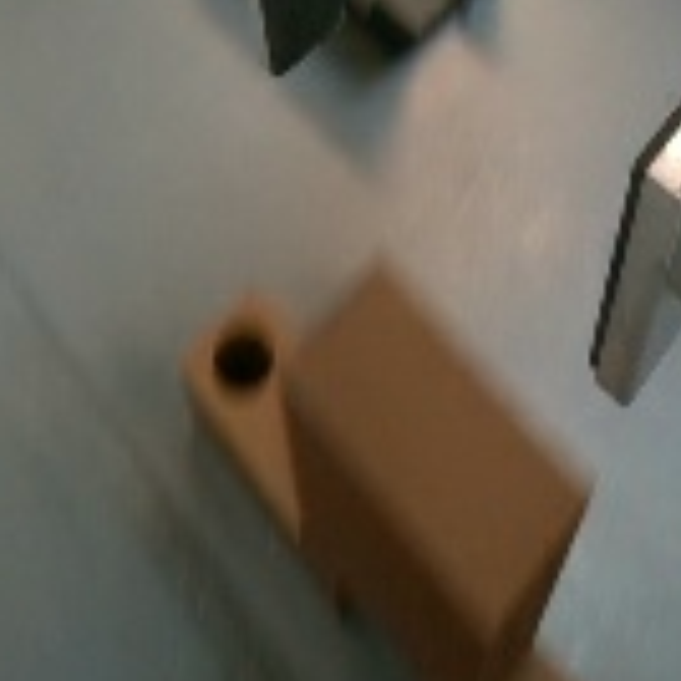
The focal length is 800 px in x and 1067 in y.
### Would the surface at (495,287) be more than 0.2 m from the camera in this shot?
yes

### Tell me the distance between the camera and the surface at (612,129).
0.319 m

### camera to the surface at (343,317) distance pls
0.169 m

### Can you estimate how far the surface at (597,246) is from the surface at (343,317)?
0.162 m

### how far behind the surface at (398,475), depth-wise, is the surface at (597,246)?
0.142 m

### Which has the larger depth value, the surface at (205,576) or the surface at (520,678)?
the surface at (205,576)

